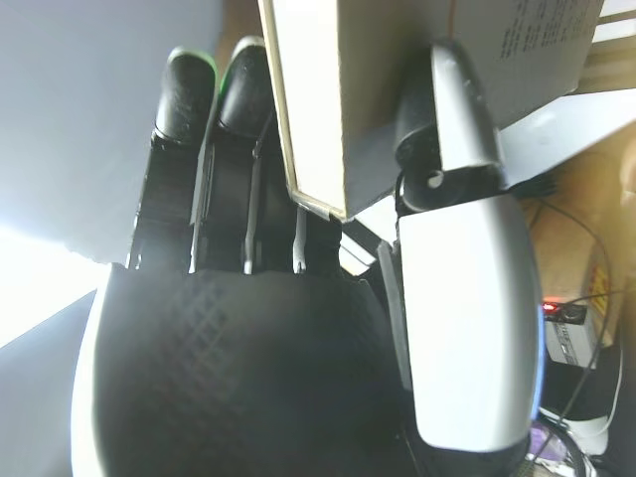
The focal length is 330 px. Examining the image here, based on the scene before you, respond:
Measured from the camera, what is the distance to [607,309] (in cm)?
73.8

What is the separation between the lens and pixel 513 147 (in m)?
0.496

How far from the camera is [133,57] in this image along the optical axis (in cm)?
30.1

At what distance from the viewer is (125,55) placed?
295 millimetres

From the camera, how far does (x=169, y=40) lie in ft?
1.045

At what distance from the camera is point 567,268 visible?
75.8cm

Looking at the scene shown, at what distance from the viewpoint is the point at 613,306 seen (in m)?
0.750

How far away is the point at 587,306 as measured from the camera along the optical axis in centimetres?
69.3
